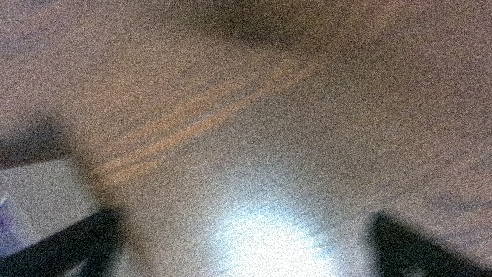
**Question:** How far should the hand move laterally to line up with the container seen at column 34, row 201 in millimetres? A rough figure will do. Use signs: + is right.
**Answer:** -199

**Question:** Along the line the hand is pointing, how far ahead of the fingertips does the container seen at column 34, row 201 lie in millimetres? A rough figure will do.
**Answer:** 115

